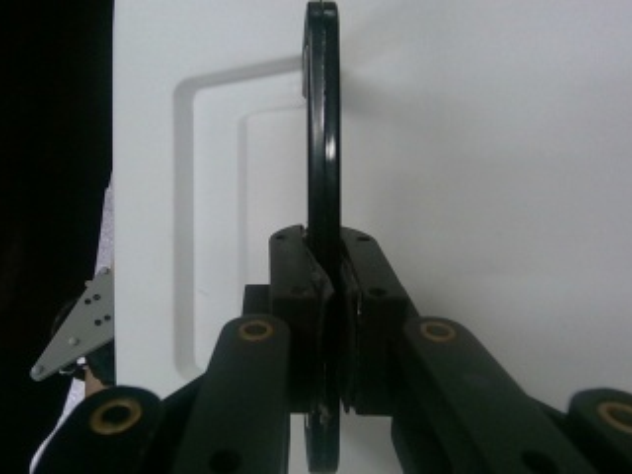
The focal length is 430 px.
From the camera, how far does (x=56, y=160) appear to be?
1.078m

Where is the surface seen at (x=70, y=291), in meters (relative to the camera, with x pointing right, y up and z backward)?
(-0.704, -0.156, -1.173)

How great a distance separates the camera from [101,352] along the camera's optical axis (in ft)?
1.009

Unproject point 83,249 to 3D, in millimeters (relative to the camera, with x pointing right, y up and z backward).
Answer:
(-671, -37, -1188)

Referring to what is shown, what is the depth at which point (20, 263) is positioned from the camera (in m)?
1.055

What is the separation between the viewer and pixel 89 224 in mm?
1190

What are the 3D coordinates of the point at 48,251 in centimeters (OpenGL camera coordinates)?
(-72.7, -4.0, -110.8)

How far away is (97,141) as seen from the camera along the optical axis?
116.1cm

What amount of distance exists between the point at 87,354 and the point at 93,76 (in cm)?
106.4

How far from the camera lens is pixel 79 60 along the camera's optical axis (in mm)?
1066

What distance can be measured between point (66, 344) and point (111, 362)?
0.040 m

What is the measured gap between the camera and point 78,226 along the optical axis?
116.3cm

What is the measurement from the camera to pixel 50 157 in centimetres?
106.3

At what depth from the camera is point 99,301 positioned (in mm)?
313
